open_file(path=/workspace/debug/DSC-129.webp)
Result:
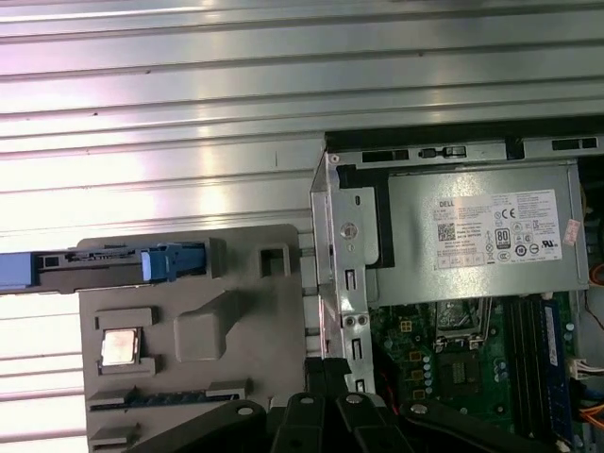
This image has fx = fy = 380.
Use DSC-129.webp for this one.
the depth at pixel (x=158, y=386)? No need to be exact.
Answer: about 0.36 m
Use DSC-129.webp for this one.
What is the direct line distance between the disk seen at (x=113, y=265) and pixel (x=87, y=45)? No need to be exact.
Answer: about 0.29 m
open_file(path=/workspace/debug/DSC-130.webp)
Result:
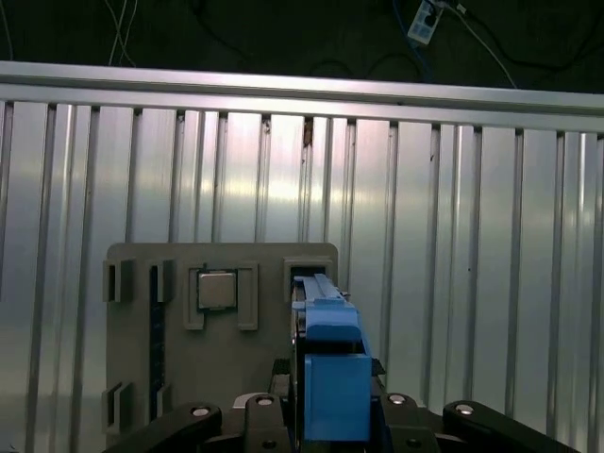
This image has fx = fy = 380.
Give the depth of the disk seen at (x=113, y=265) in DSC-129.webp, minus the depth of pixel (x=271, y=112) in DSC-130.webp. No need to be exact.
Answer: -0.13 m
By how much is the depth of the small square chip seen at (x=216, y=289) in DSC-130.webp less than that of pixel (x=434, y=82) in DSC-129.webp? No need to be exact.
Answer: 0.07 m
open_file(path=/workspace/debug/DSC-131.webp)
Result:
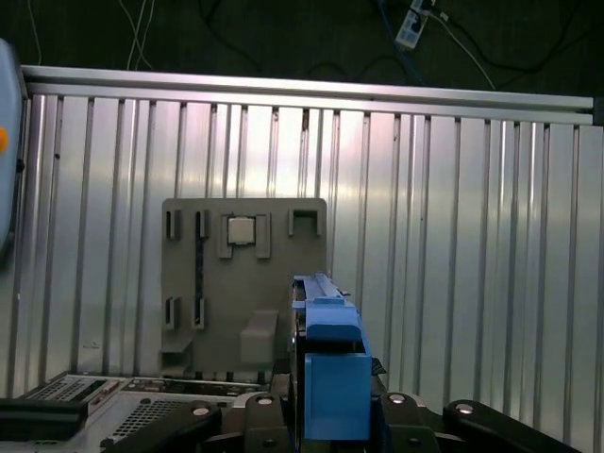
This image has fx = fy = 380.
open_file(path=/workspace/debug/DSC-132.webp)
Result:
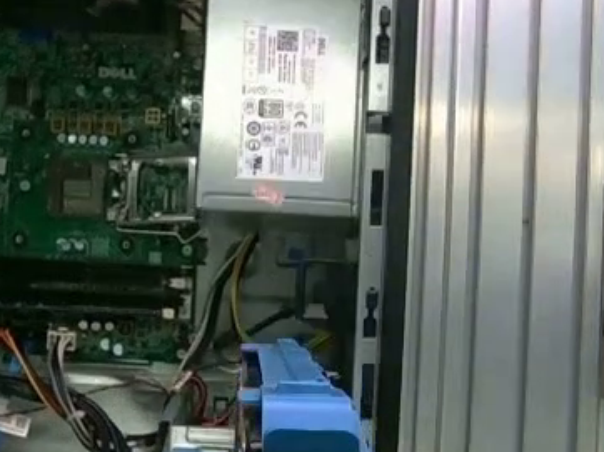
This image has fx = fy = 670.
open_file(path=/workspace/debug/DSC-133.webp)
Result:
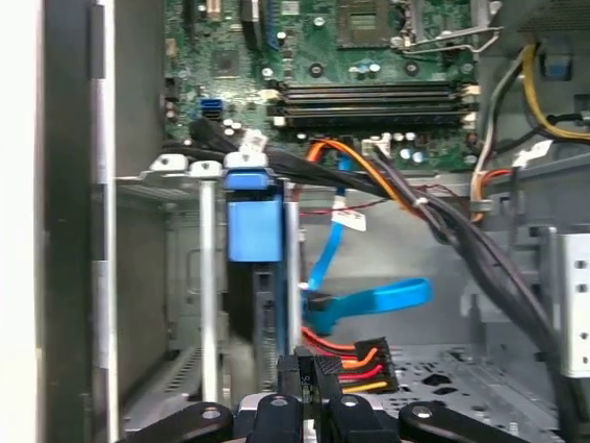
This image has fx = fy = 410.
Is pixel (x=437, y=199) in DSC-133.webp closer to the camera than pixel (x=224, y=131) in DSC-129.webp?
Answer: yes
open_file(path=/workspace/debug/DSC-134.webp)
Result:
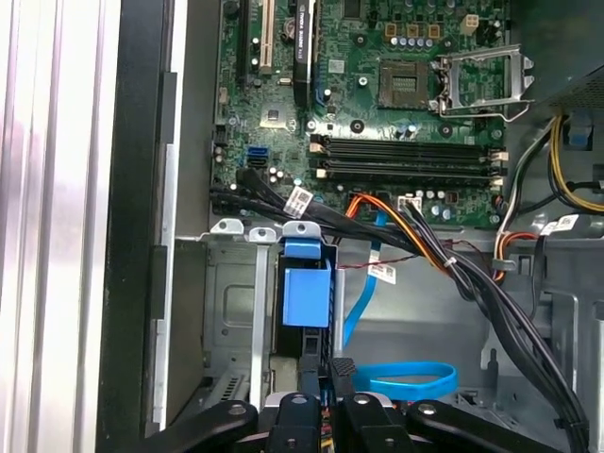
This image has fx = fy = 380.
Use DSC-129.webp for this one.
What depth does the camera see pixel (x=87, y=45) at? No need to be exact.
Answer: about 0.39 m
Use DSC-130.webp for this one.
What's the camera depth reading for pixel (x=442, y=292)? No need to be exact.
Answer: about 0.35 m
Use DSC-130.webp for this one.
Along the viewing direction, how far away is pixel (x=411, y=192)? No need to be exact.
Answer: about 0.35 m
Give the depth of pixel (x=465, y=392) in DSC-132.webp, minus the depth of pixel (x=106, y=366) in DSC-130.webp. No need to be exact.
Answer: 0.16 m
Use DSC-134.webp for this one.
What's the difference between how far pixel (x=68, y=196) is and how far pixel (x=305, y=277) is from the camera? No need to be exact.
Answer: about 0.16 m
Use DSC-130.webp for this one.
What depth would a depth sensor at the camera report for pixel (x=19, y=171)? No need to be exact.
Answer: about 0.35 m
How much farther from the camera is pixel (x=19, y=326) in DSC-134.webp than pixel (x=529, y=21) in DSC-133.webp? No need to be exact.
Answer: 0.05 m
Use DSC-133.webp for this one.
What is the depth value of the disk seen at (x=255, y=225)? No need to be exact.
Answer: about 0.18 m
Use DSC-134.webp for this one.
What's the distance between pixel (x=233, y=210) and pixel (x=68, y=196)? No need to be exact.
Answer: about 0.16 m
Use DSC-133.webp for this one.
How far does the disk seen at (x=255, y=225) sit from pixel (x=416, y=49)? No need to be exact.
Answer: about 0.23 m
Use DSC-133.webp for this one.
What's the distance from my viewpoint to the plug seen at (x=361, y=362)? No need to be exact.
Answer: about 0.19 m
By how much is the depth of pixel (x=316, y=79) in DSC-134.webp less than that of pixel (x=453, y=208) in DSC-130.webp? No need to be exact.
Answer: 0.06 m
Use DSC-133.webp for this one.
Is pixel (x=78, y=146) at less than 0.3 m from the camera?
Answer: yes
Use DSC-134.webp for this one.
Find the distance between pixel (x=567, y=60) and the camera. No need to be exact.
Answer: about 0.25 m
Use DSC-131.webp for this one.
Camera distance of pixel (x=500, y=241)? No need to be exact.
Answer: about 0.49 m
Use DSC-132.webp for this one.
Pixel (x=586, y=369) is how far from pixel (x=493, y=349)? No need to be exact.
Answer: about 0.07 m
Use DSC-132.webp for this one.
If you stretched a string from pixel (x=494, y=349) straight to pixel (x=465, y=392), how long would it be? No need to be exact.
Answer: about 0.04 m
